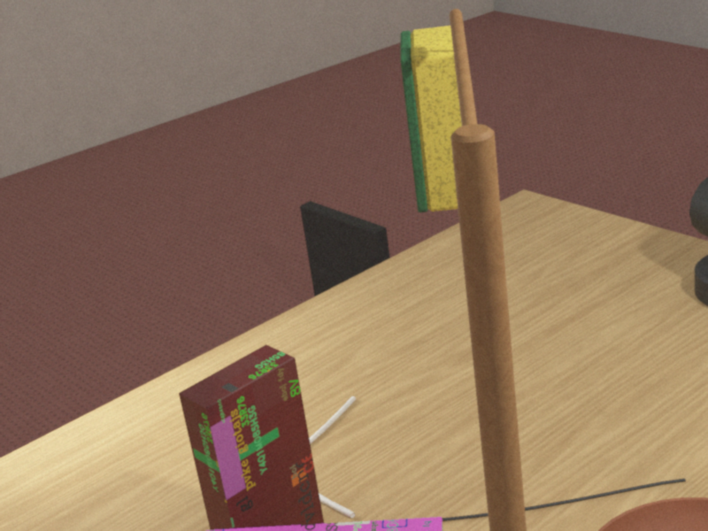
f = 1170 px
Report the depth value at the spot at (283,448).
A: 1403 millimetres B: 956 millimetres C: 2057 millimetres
B
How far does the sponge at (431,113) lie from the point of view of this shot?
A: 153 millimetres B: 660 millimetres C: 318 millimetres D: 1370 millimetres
B
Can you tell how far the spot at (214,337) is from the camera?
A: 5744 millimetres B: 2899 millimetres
B
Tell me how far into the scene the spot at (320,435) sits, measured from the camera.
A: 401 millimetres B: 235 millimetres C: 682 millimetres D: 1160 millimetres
D
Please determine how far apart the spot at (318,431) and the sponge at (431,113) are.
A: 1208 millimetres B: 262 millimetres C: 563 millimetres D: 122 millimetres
C
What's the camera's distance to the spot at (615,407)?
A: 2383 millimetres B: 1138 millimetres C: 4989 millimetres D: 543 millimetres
B
